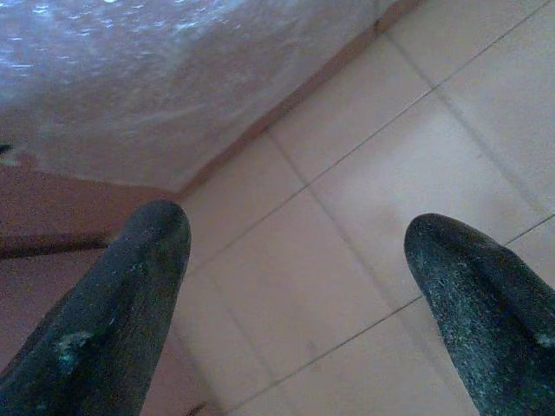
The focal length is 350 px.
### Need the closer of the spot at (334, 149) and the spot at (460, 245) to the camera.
spot at (460, 245)

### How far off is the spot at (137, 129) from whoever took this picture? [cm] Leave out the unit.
45

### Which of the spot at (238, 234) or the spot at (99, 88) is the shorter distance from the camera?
spot at (99, 88)

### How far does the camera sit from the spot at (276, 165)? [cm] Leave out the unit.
73

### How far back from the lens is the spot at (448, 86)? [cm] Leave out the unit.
62

